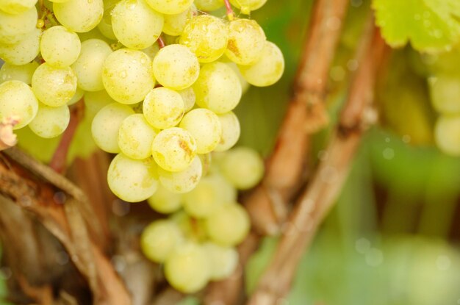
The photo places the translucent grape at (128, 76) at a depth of 10.3 inches.
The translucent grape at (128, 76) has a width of 0.6 inches.
